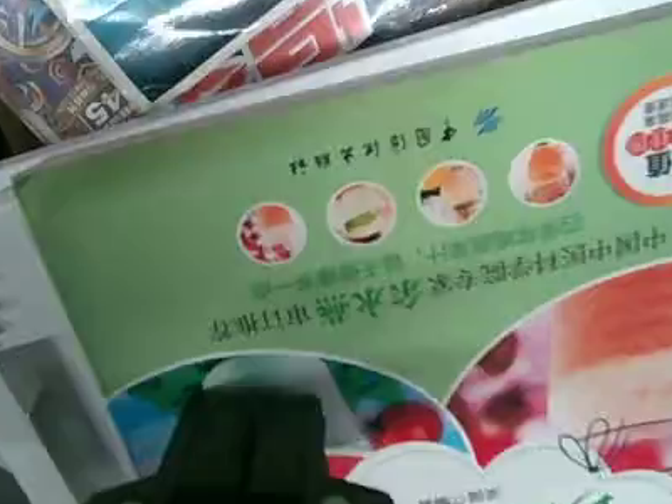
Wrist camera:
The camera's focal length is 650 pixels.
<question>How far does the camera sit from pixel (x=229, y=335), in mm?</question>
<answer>163</answer>
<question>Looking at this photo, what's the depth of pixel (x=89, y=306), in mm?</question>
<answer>156</answer>
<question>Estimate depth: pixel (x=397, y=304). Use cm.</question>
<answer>16.4</answer>
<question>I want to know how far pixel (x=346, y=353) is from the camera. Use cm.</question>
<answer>16.9</answer>
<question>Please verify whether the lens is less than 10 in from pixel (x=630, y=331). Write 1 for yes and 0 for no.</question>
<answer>1</answer>
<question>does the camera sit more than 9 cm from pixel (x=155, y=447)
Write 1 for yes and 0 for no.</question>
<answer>1</answer>
